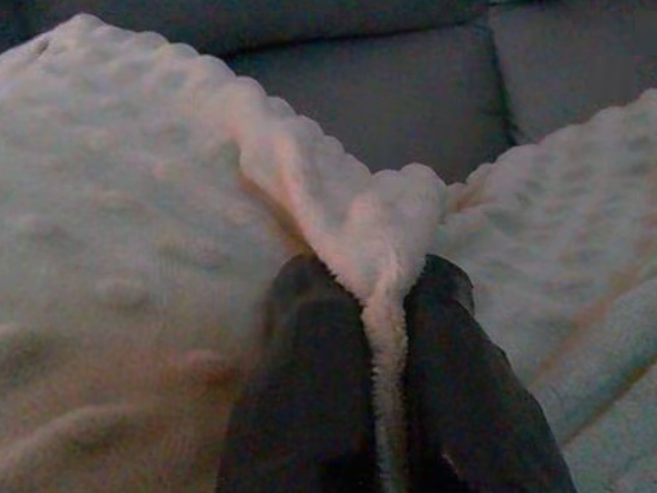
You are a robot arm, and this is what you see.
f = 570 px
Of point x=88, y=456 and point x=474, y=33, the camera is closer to point x=88, y=456.
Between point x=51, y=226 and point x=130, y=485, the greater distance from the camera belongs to point x=51, y=226.
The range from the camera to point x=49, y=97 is 14.7cm.
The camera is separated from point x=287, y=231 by 11.2cm.
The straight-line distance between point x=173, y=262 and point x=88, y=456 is 3.7cm.
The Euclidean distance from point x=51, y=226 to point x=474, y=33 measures 63.8cm.
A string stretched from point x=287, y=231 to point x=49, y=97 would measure 8.2cm.
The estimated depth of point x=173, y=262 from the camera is 9.7cm.
